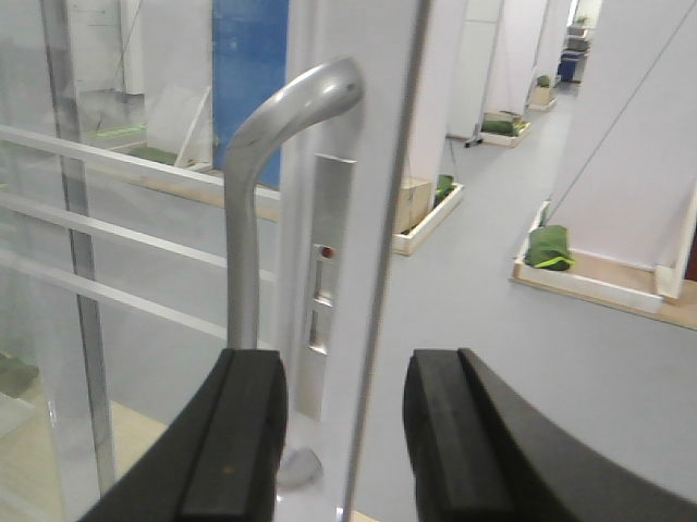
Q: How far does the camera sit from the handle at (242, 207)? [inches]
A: 12.4 in.
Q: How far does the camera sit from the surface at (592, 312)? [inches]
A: 91.2 in.
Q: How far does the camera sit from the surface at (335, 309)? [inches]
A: 15.4 in.
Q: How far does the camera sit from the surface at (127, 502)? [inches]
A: 2.9 in.
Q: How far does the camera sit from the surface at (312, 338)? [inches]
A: 16.1 in.
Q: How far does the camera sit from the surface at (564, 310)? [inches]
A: 91.1 in.
